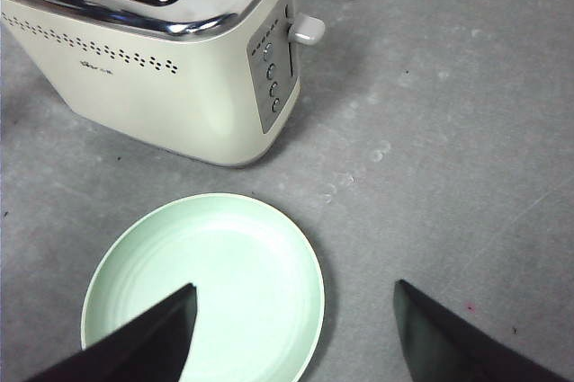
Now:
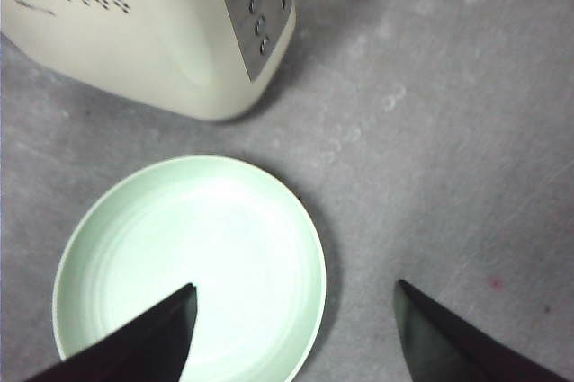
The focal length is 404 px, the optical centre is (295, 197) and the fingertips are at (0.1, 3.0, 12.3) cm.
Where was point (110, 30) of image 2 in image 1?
[156, 86]
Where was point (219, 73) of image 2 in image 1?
[239, 125]
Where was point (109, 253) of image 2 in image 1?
[132, 277]
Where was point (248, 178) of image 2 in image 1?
[257, 213]
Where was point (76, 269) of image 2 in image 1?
[102, 291]
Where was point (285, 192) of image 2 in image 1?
[289, 225]
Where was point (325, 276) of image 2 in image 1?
[324, 296]
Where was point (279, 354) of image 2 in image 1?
[280, 368]
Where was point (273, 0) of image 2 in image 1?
[284, 70]
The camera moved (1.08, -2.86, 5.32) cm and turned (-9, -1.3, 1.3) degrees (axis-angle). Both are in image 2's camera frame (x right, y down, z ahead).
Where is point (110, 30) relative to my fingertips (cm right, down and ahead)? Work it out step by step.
Same point in image 1: (156, 86)
Lens distortion: small
Corrected for the turn = (156, 86) rotated by (9, 1.3, -1.3) degrees = (155, 19)
Shift in x = 155 - 110 = 45 px
Pixels from centre = 155 - 295 = -140 px
Depth = (focal length * move right - pixels from centre * move ahead) / shift = (404 * 1.08 - (-140) * 5.32) / 45 = (436.32 - (-744.8)) / 45 = 1181.12 / 45 = 26.2 cm
Right of the camera = (x - centre x) * depth / focal length = (110 - 295) * 26.2 / 404 = -12.0 cm
Down from the camera = (y - centre y) * depth / focal length = (30 - 197) * 26.2 / 404 = -10.8 cm
Offset = (right, down, depth) - fingertips = (-12.0, -10.8, 26.2) - (0.1, 3.0, 12.3) = (-12.1, -13.8, 13.9) cm
Between the fingers? no
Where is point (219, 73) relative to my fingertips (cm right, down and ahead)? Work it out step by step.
Same point in image 1: (239, 125)
Lens distortion: small
Corrected for the turn = (239, 125) rotated by (9, 1.3, -1.3) degrees = (244, 59)
Shift in x = 244 - 219 = 25 px
Pixels from centre = 244 - 295 = -51 px
Depth = (focal length * move right - pixels from centre * move ahead) / shift = (404 * 1.08 - (-51) * 5.32) / 25 = (436.32 - (-271.32)) / 25 = 707.64 / 25 = 28.3 cm
Right of the camera = (x - centre x) * depth / focal length = (219 - 295) * 28.3 / 404 = -5.3 cm
Down from the camera = (y - centre y) * depth / focal length = (73 - 197) * 28.3 / 404 = -8.7 cm
Offset = (right, down, depth) - fingertips = (-5.3, -8.7, 28.3) - (0.1, 3.0, 12.3) = (-5.4, -11.7, 16.0) cm
Between the fingers? no
